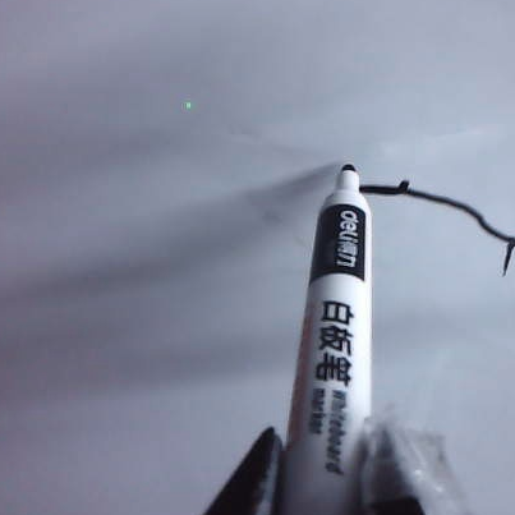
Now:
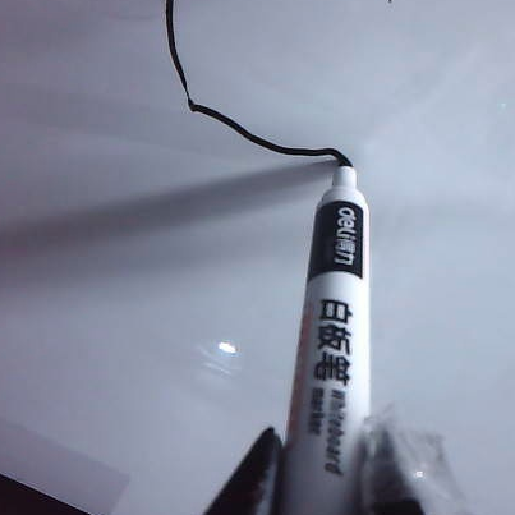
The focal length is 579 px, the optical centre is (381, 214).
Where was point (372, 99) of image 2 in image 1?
[483, 341]
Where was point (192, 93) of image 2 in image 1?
hidden
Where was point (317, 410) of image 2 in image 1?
on the gripper
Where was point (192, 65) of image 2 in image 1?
hidden
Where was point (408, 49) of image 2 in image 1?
out of view
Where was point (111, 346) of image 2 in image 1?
out of view
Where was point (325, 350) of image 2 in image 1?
on the gripper
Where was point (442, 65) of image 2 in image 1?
out of view
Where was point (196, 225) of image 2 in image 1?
hidden
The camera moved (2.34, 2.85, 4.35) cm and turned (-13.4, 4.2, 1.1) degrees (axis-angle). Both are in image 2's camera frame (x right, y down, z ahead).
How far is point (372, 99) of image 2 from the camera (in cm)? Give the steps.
In image 1: (483, 341)
Lens distortion: small
Without the rotation = (483, 341) rotated by (13.4, -4.2, -1.1) degrees = (439, 201)
Parallax in y = 201 - 99 = 102 px
Pixels from centre = 201 - 214 = -13 px
Depth = (focal length * move down - pixels from centre * move ahead) / parallax = (579 * 2.85 - (-13) * 4.35) / 102 = (1650.15 - (-56.55)) / 102 = 1706.7 / 102 = 16.7 cm
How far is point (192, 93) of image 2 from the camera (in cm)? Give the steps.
In image 1: hidden, so can't triangulate
Estimated depth ~ 18.1 cm
